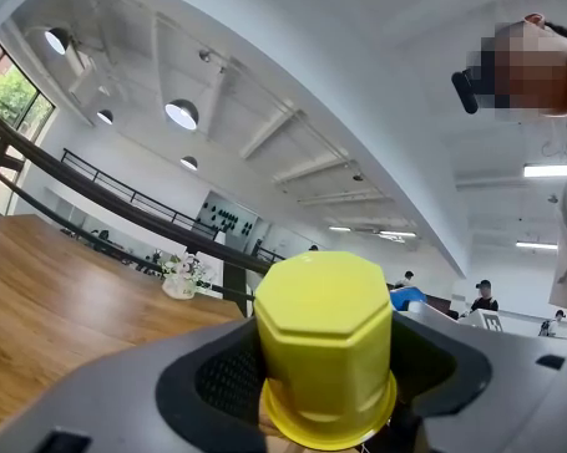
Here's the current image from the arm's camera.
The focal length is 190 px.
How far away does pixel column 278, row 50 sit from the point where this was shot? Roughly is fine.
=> 1.0 m
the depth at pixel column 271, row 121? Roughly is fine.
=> 4.1 m
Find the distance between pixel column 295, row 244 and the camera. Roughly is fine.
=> 7.1 m
